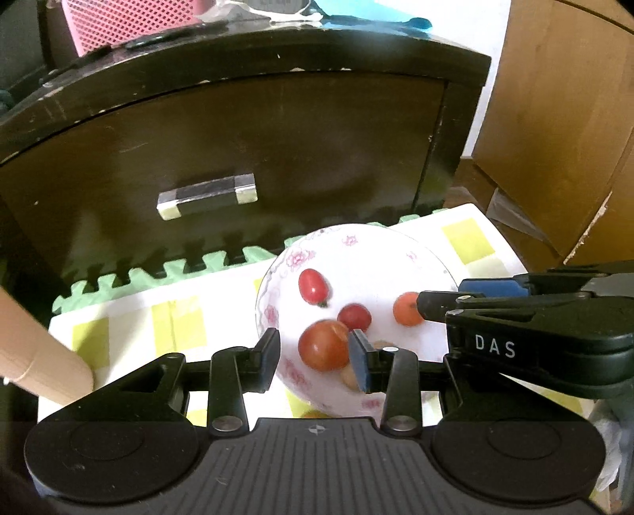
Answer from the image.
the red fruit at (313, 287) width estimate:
3.0cm
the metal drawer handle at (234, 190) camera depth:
24.4cm
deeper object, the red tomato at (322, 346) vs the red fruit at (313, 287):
the red fruit
